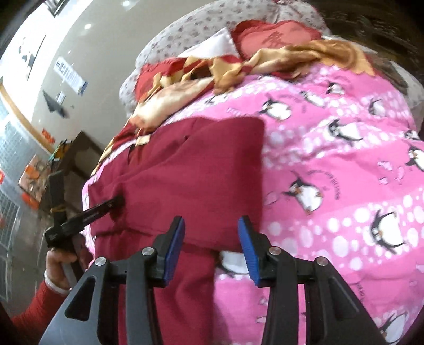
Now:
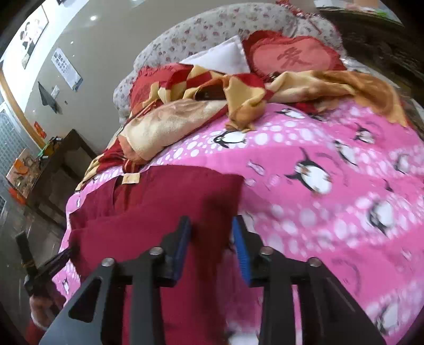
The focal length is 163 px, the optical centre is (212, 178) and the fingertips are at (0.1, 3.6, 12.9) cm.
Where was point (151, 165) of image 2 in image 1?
[159, 128]
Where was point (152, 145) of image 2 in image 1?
[159, 114]
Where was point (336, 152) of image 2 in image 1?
[301, 96]
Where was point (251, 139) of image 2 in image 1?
[230, 95]
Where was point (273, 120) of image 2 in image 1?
[249, 83]
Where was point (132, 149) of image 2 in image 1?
[143, 120]
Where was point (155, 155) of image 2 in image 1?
[161, 122]
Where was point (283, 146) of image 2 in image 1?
[252, 95]
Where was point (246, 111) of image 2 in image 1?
[227, 79]
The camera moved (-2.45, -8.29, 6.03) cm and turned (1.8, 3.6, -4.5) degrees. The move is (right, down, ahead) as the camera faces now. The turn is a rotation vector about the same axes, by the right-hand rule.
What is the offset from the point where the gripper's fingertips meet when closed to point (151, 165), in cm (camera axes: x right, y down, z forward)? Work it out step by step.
In image 1: (159, 128)
Lens distortion: too large to triangulate
Depth ≈ 24.7 cm
Right of the camera ≈ -9.7 cm
Down from the camera ≈ -2.0 cm
Offset = (right, down, depth) - fingertips = (-9.7, -2.0, 24.7) - (0.1, 3.6, 12.9) = (-9.8, -5.6, 11.8) cm
Between the fingers? no
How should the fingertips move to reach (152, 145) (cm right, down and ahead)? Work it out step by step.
In image 1: (159, 114)
Lens distortion: too large to triangulate
Depth ≈ 26.4 cm
Right of the camera ≈ -10.3 cm
Down from the camera ≈ -5.7 cm
Offset = (right, down, depth) - fingertips = (-10.3, -5.7, 26.4) - (0.1, 3.6, 12.9) = (-10.4, -9.3, 13.5) cm
Between the fingers? no
